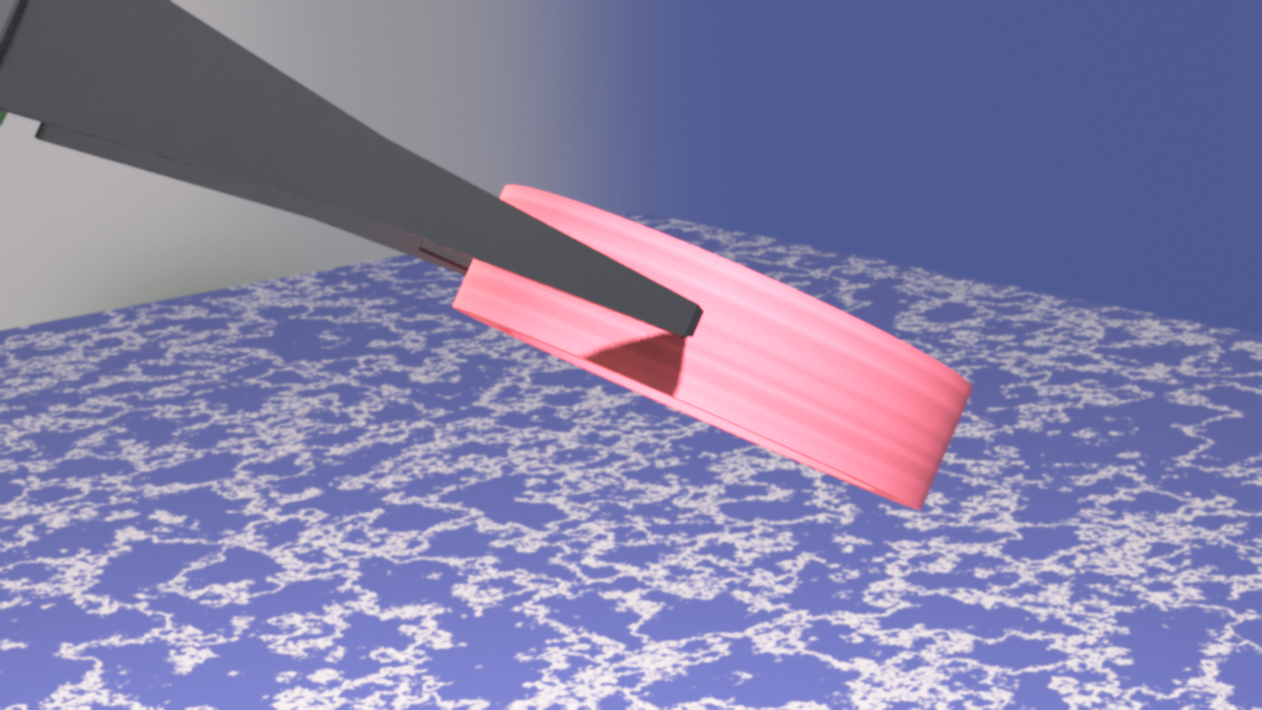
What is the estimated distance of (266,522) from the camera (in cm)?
364.2

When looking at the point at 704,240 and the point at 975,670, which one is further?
the point at 704,240

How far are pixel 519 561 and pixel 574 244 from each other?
3.096m

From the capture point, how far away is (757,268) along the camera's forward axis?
5.458m

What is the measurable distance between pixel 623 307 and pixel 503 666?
2.698 meters

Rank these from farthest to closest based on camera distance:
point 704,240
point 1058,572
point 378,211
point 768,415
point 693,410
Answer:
point 704,240
point 1058,572
point 693,410
point 768,415
point 378,211

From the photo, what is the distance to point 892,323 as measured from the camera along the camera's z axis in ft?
15.826

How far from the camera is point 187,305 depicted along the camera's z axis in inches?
209.73

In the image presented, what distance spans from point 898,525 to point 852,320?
10.446 ft

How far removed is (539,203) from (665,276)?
31 millimetres

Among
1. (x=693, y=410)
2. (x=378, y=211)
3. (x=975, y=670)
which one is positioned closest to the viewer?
(x=378, y=211)

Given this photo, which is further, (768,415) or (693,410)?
(693,410)

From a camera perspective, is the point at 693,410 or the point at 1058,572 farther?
the point at 1058,572

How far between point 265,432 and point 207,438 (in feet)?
0.376

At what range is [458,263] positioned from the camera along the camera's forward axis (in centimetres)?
42.4

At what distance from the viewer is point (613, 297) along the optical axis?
32.7cm

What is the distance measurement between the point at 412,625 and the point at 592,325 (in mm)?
2849

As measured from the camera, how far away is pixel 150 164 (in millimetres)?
411

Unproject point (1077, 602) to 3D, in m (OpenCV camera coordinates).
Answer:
(0.667, 0.369, 3.124)

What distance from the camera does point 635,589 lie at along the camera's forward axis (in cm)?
325.3

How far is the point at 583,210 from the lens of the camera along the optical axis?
352mm

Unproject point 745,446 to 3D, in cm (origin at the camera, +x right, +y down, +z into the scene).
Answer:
(21.7, 17.3, 395.3)

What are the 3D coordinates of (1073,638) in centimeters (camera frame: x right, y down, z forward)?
(63.3, 40.6, 299.1)
